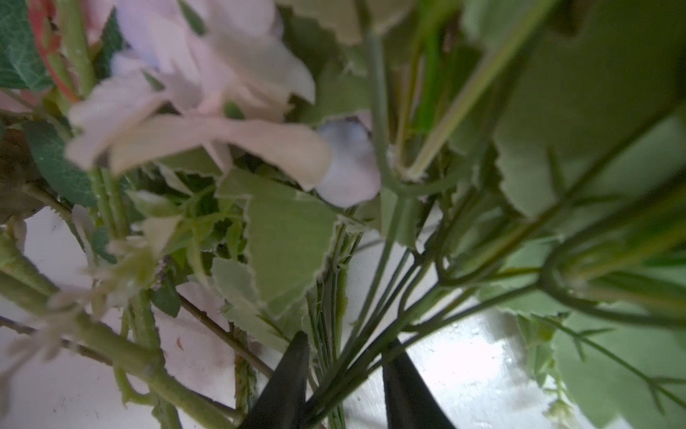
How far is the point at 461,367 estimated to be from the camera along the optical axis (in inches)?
5.10

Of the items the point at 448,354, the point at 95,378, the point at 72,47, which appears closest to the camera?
the point at 72,47

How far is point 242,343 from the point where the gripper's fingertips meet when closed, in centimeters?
8.8

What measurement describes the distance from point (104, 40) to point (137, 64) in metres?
0.025

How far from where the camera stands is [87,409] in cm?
17.2

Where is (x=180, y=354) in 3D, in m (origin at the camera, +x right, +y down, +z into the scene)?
(-0.110, 0.089, 0.160)

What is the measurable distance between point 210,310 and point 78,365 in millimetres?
117

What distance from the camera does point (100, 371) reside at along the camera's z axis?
0.561 ft

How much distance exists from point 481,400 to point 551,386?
0.034 m

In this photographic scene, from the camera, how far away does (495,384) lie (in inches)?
4.98

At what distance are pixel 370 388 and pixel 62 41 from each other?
0.192 m

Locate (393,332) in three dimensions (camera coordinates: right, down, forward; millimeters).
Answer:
(18, 43, 90)

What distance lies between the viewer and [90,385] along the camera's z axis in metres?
0.172

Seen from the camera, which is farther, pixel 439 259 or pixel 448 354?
pixel 448 354

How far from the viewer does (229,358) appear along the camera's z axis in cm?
15.4

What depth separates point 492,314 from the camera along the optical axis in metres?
0.128

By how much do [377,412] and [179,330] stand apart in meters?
0.135

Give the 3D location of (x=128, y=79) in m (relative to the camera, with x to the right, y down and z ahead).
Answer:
(-0.060, -0.034, 0.067)

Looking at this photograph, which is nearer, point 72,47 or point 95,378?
point 72,47

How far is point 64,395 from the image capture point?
0.176 m

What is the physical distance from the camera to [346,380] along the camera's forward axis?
93 mm

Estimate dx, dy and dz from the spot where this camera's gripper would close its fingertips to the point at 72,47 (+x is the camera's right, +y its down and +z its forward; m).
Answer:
(-0.090, -0.101, -0.015)

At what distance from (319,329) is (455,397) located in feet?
0.267

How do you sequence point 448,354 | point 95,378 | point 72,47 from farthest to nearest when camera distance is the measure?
point 95,378, point 448,354, point 72,47

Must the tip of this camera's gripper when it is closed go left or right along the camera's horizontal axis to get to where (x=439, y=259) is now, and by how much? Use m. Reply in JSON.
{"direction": "right", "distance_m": 0.035}

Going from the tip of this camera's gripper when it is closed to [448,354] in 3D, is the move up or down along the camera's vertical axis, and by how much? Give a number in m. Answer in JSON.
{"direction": "down", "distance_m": 0.022}

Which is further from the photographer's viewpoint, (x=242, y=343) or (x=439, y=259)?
(x=242, y=343)
